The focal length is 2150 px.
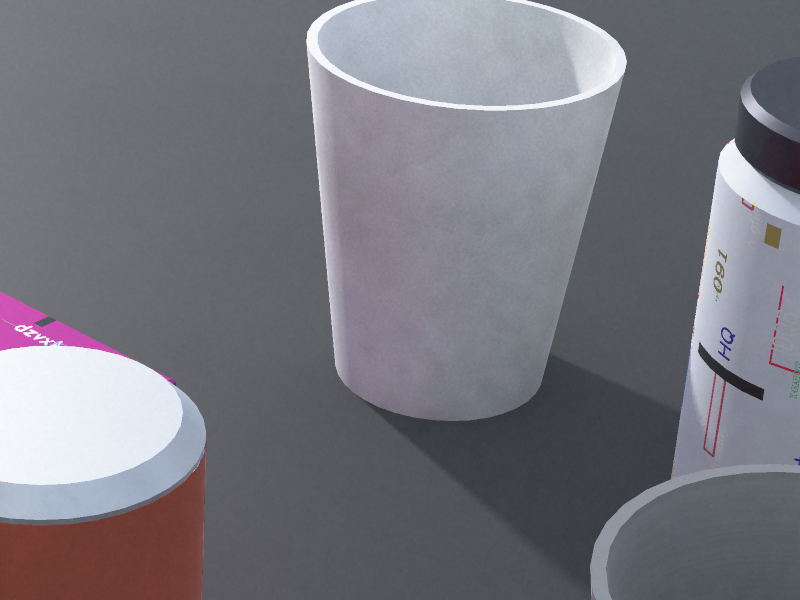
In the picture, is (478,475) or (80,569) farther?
(478,475)

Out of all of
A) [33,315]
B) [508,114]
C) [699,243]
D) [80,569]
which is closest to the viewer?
[80,569]

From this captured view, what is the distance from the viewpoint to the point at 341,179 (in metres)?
0.598

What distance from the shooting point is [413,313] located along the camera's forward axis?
0.606 m

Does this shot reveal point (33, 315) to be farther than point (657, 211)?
No

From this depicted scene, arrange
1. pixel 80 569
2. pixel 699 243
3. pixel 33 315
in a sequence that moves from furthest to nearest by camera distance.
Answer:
pixel 699 243 > pixel 33 315 > pixel 80 569

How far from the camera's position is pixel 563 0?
3.112 feet

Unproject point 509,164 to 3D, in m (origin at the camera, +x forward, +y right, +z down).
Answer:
(0.577, 0.029, -0.036)

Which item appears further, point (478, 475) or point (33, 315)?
point (478, 475)

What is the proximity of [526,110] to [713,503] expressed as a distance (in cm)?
16.4

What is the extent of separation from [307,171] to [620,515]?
372mm

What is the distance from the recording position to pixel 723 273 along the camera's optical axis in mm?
509

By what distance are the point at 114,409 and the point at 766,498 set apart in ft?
0.480

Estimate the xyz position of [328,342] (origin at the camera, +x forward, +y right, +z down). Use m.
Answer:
(0.663, -0.022, 0.013)

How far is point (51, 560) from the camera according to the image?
1.129ft

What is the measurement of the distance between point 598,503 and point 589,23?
0.141 m

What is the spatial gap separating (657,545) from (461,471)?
17.6 centimetres

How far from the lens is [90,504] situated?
343 millimetres

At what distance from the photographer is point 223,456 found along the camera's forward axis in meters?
0.602

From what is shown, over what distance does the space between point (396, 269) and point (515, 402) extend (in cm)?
6.2

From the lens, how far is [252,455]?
1.978ft

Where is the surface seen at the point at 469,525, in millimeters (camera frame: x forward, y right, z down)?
(579, 19, 61)

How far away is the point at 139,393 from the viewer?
369 millimetres
